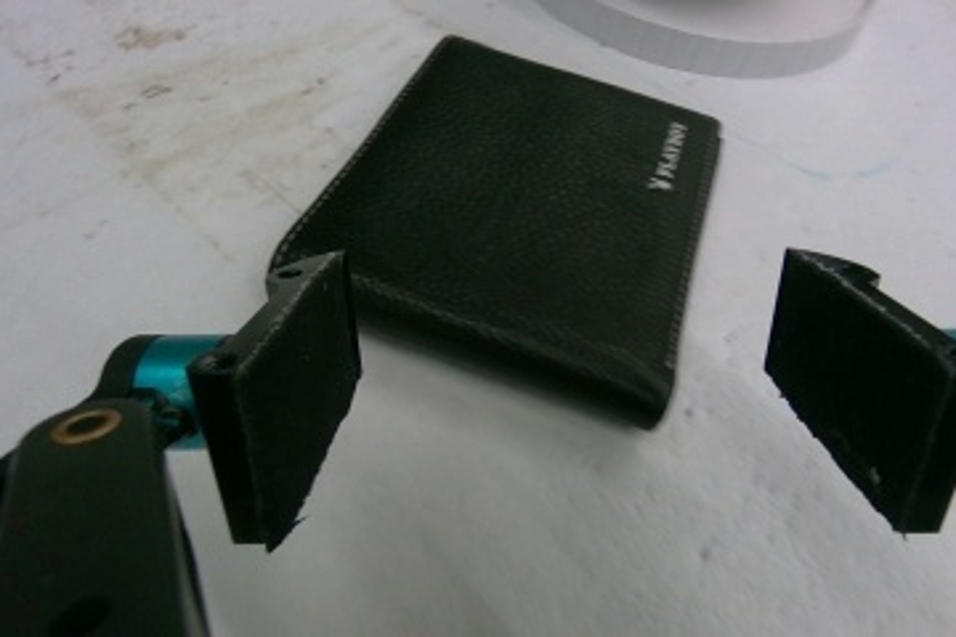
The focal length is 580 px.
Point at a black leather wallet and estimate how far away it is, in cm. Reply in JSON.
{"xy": [511, 205], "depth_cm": 15.1}
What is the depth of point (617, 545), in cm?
12.2
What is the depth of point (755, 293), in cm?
16.5
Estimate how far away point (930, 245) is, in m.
0.184
